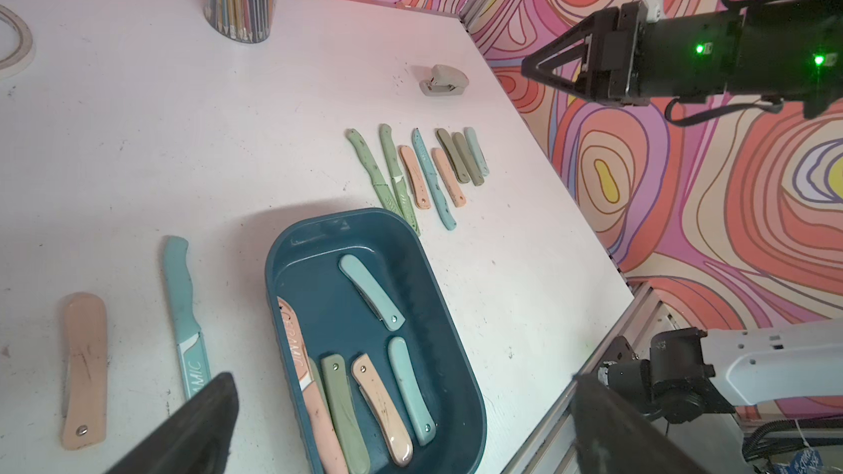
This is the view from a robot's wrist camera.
The straight-line distance between the gripper tips and the pale-blue folding fruit knife is 10.8 inches.
